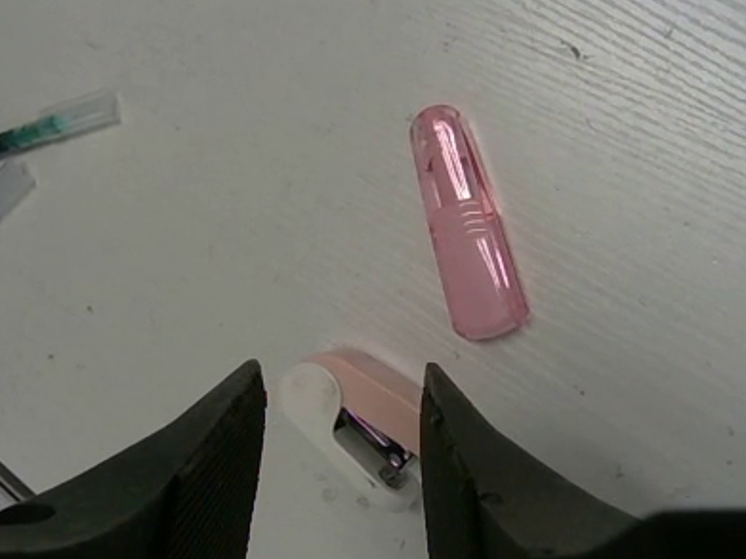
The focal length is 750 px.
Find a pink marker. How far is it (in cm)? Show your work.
Position in the image: (483, 294)
Endpoints: (424, 108), (497, 336)
Apparent size = √((497 − 424)² + (336 − 108)²) = 239 px
Real size ≈ 8.6 cm
Distance from the camera = focal length × real size ÷ apparent size = 750 × 8.6 ÷ 239 = 27.0 cm
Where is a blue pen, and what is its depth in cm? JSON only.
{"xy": [14, 180], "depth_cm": 35.5}
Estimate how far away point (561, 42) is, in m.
0.258
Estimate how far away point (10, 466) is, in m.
0.376
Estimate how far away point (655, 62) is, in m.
0.247
